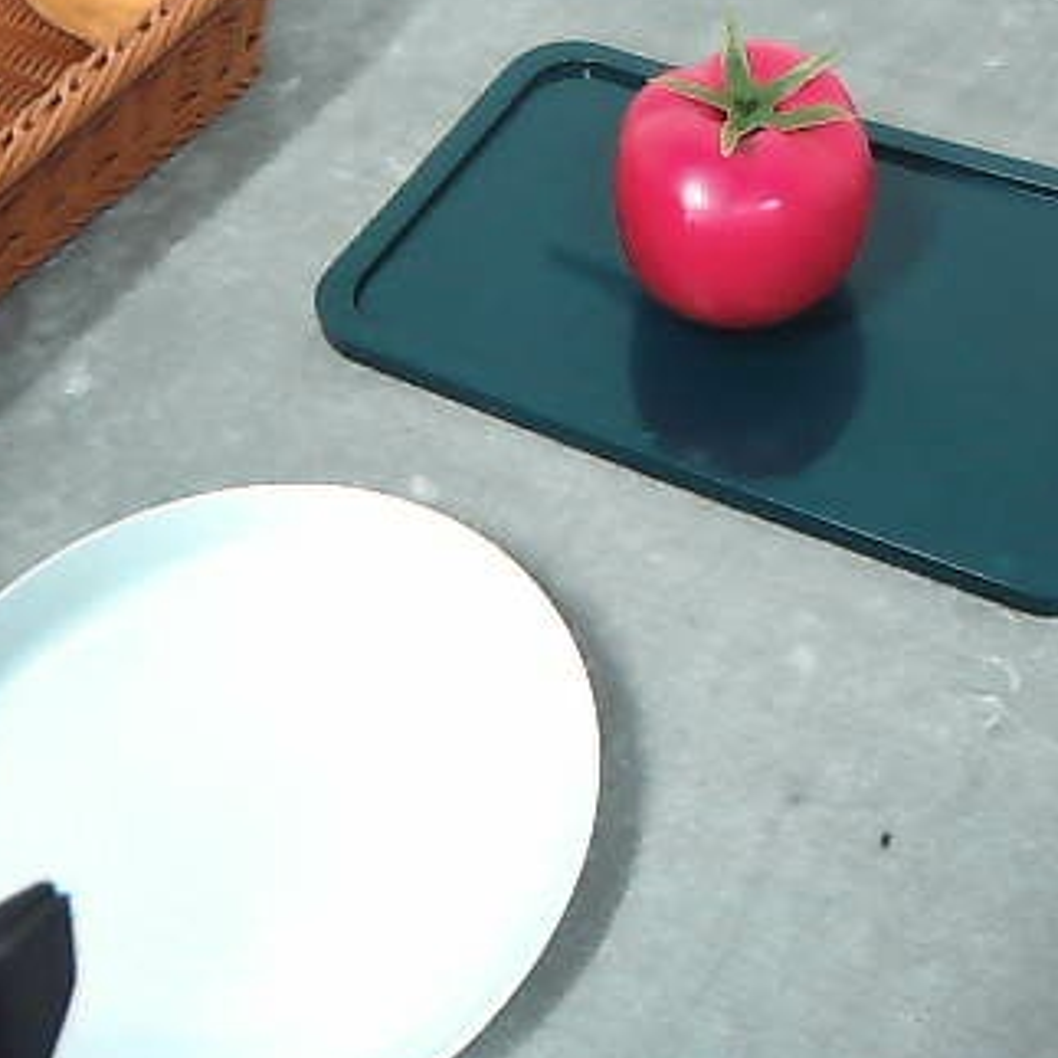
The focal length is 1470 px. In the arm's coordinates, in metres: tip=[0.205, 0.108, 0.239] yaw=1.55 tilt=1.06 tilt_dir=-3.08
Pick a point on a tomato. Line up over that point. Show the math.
Tomato: pixel (745, 165)
Going straight down, the gripper lands: below the image
Offset right in the image ≈ 0.015 m
Offset up in the image ≈ 0.288 m
Image right, in the arm's axes = (cos(yaw), sin(yaw)) = (cos(1.55), sin(1.55)) = (0.021, 1.000)
Image up, in the arm's axes = (-sin(yaw), cos(yaw)) = (-1.000, 0.021)
Move = offset right · image right + offset up · image up = 0.015 · (0.021, 1.000) + 0.288 · (-1.000, 0.021) = (-0.288, 0.021) m
Target = tip + move = (0.205, 0.108) + (-0.288, 0.021) = (-0.083, 0.129) m
Distance to move = √((-0.288)² + 0.021²) = 0.289 m
Already lined up (within 0.02 m)? 0.289 ≥ 0.02, so no
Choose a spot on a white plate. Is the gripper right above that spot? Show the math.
White plate: pixel (280, 722)
Going straight down, the gripper lands: below the image
Offset right in the image ≈ -0.116 m
Offset up in the image ≈ 0.158 m
Image right, in the arm's axes = (cos(yaw), sin(yaw)) = (cos(1.55), sin(1.55)) = (0.021, 1.000)
Image up, in the arm's axes = (-sin(yaw), cos(yaw)) = (-1.000, 0.021)
Move = offset right · image right + offset up · image up = -0.116 · (0.021, 1.000) + 0.158 · (-1.000, 0.021) = (-0.160, -0.113) m
Target = tip + move = (0.205, 0.108) + (-0.160, -0.113) = (0.045, -0.005) m
Distance to move = √((-0.160)² + (-0.113)²) = 0.196 m
Lined up (within 0.02 m)? 0.196 ≥ 0.02, so no
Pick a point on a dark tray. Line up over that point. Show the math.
Dark tray: pixel (977, 420)
Going straight down, the gripper lands: below the image
Offset right in the image ≈ 0.077 m
Offset up in the image ≈ 0.251 m
Image right, in the arm's axes = (cos(yaw), sin(yaw)) = (cos(1.55), sin(1.55)) = (0.021, 1.000)
Image up, in the arm's axes = (-sin(yaw), cos(yaw)) = (-1.000, 0.021)
Move = offset right · image right + offset up · image up = 0.077 · (0.021, 1.000) + 0.251 · (-1.000, 0.021) = (-0.249, 0.082) m
Target = tip + move = (0.205, 0.108) + (-0.249, 0.082) = (-0.044, 0.190) m
Distance to move = √((-0.249)² + 0.082²) = 0.262 m
Already lined up (within 0.02 m)? 0.262 ≥ 0.02, so no
